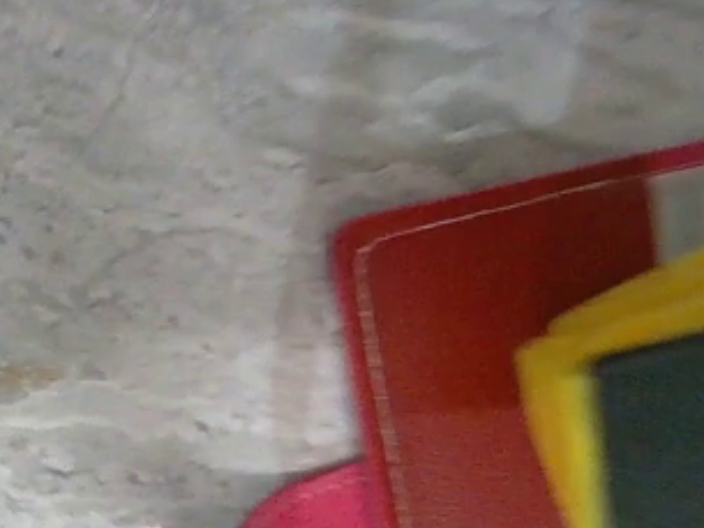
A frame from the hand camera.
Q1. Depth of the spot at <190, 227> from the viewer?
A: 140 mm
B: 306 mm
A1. A

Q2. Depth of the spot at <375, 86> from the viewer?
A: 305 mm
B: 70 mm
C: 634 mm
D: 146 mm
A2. D

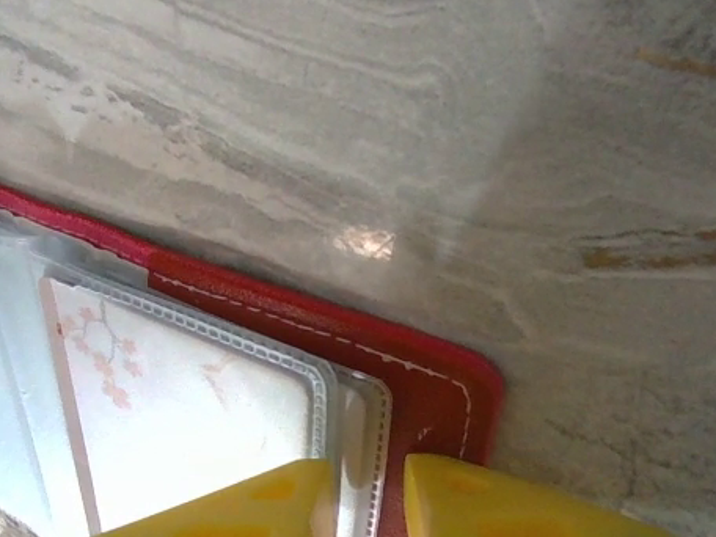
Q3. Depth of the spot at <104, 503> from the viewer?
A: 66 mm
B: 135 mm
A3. B

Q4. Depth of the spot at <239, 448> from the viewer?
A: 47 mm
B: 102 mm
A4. B

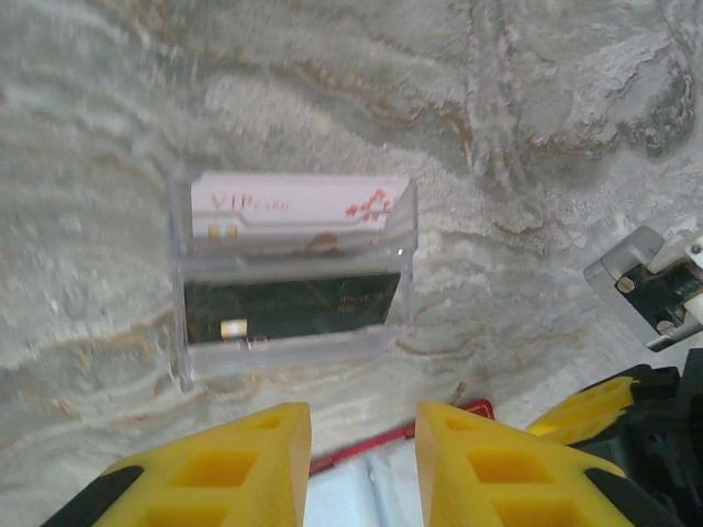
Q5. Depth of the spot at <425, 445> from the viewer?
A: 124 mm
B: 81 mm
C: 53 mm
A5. B

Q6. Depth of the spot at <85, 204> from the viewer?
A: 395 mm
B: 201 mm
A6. B

